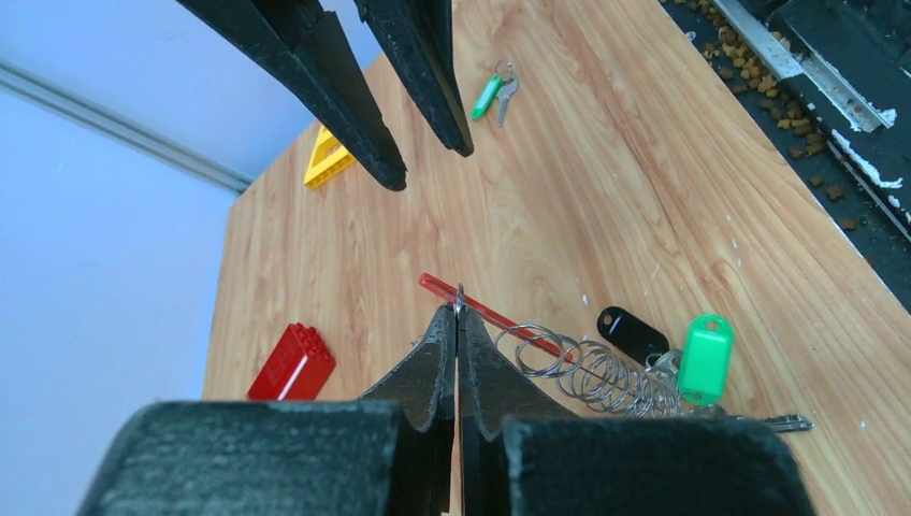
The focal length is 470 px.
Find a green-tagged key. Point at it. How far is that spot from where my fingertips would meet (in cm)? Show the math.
Where the fingertips would meet: pixel (459, 317), depth ≈ 14.9 cm
Green-tagged key: pixel (710, 338), depth ≈ 23.0 cm
Forward = object depth - fingertip depth = 23.0 - 14.9 = 8.1 cm
Right of the fingertips ≈ 12.4 cm
Down from the fingertips ≈ 2.0 cm
Total distance = sqrt(forward^2 + right^2 + down^2) = sqrt(8.1^2 + 12.4^2 + 2.0^2) = 14.9 cm
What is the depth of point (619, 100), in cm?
34.7
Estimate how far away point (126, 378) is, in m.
0.591
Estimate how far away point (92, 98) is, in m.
0.694
